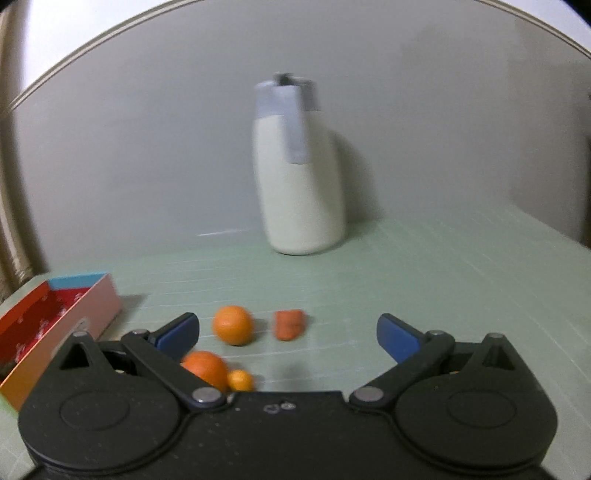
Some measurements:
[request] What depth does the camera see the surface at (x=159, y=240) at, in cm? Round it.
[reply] Estimated at 56 cm.
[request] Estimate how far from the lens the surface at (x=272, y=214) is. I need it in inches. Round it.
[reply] Somewhere near 16 in.
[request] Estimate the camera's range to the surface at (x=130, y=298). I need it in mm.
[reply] Estimated at 367 mm.
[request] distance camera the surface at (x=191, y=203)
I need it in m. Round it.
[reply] 0.53 m from the camera.
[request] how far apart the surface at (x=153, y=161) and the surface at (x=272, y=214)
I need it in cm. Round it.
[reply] Approximately 30 cm.
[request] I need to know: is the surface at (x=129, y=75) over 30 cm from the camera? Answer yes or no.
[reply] yes
